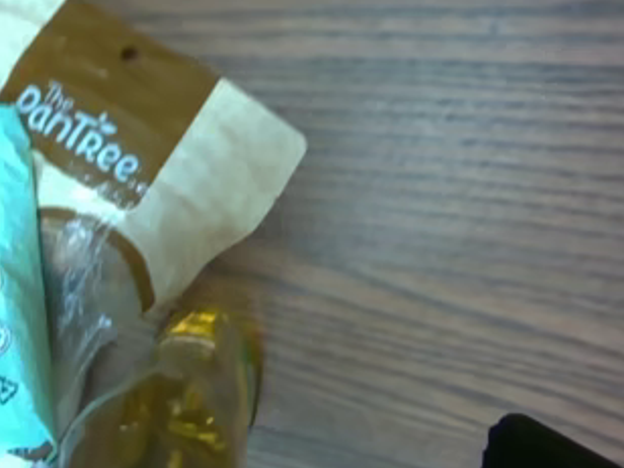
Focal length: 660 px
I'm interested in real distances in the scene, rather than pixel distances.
Measured point to point, the spot at (608, 63) and the spot at (110, 379) are 23.3 centimeters apart.
Relative to the camera, the spot at (110, 379) sits at a depth of 27.1 centimeters.
The estimated depth of the spot at (349, 325) from the camera is 27.3 centimeters.
The z-distance from the camera to the spot at (469, 355) is 27.5 centimeters.
